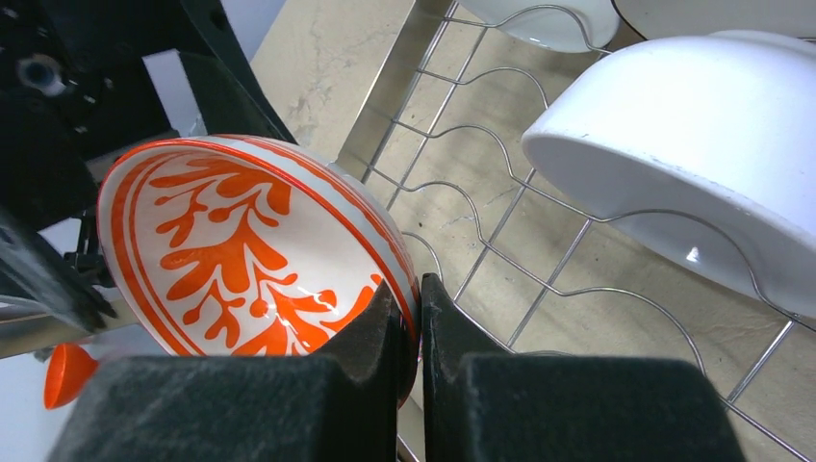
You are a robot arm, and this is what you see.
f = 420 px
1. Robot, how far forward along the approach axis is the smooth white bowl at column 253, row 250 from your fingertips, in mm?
15 millimetres.
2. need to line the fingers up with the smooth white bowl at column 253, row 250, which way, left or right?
Left.
